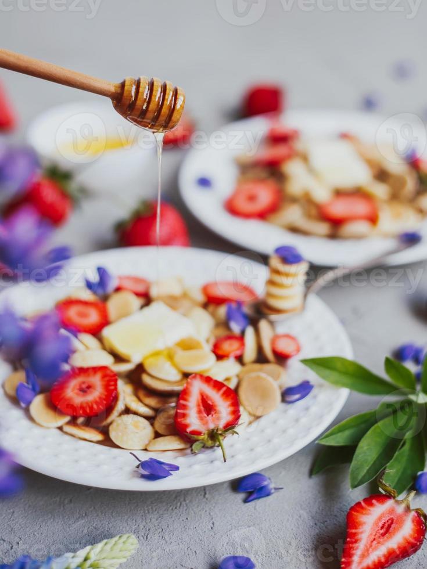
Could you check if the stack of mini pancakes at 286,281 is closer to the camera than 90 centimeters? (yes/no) Yes
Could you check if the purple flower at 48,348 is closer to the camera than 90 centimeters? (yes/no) Yes
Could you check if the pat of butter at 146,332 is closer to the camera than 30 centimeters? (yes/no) No
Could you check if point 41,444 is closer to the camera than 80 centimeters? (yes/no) Yes
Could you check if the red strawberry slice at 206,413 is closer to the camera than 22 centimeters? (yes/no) No
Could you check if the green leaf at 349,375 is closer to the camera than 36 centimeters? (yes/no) No
